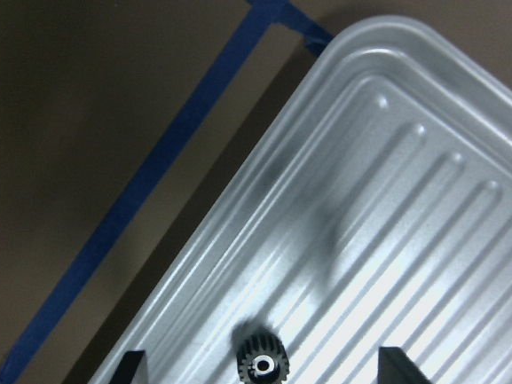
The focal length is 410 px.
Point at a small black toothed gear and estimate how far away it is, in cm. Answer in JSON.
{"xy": [262, 358], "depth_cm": 16.6}
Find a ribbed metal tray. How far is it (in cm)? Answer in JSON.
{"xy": [357, 237], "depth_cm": 16.9}
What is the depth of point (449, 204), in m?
0.17
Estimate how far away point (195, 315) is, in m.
0.17
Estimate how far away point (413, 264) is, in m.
0.17
